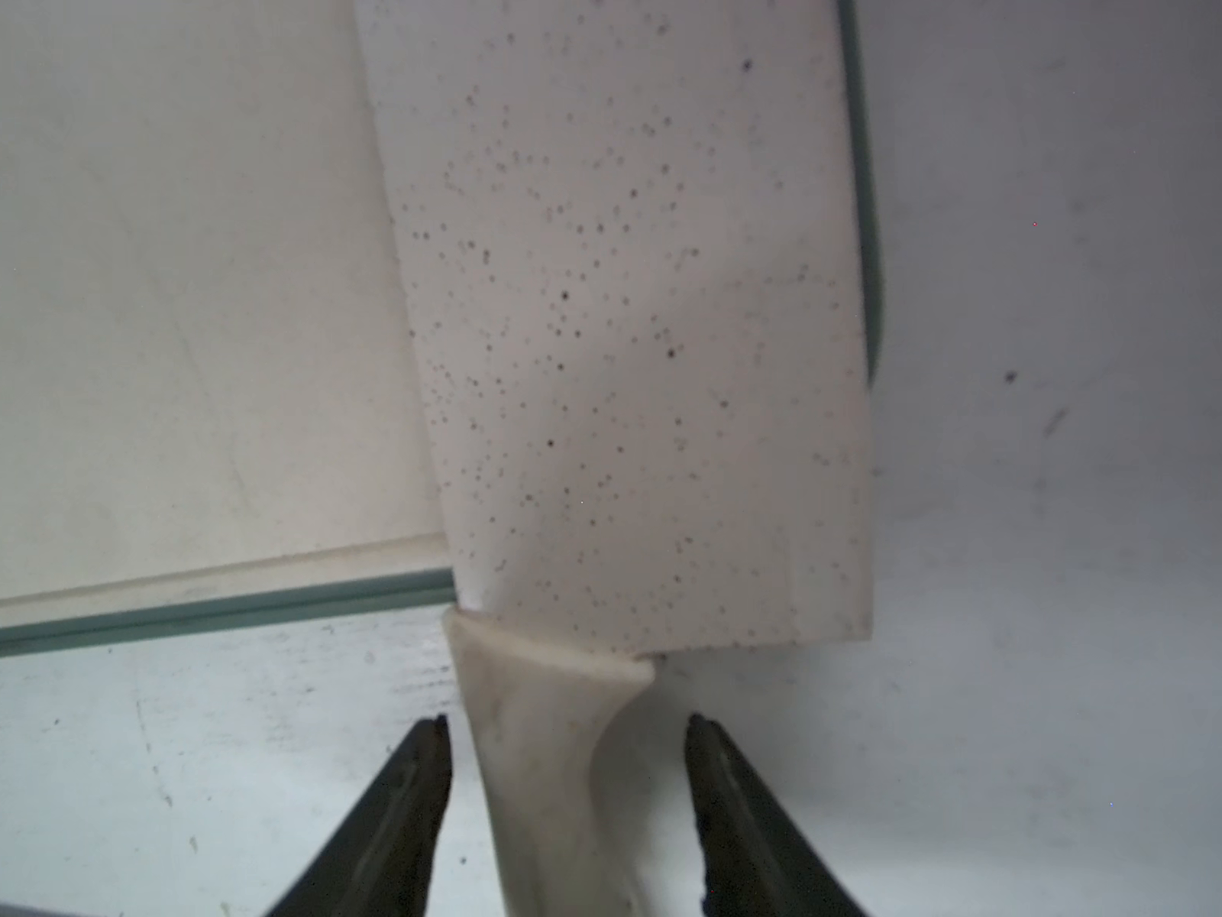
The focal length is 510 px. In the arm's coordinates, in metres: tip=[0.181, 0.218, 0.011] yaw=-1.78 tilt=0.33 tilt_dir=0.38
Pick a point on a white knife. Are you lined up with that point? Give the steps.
White knife: at (628, 319)
Going straight down, the gripper lands at: (554, 750)
Offset right in the picture ~ 0.012 m
Offset up in the picture ~ 0.073 m
Picture right, in the arm's axes = (cos(yaw), sin(yaw)) = (cos(-1.78), sin(-1.78)) = (-0.208, -0.978)
Picture up, in the arm's axes = (-sin(yaw), cos(yaw)) = (0.978, -0.208)
Move = offset right * picture right + offset up * picture up = 0.012 * (-0.208, -0.978) + 0.073 * (0.978, -0.208) = (0.069, -0.027) m
Target = tip + move = (0.181, 0.218) + (0.069, -0.027) = (0.250, 0.191) m
Length of the move = sqrt(0.069**2 + (-0.027)**2) = 0.074 m
Lined up (within 0.02 m)? 0.074 >= 0.02, so no
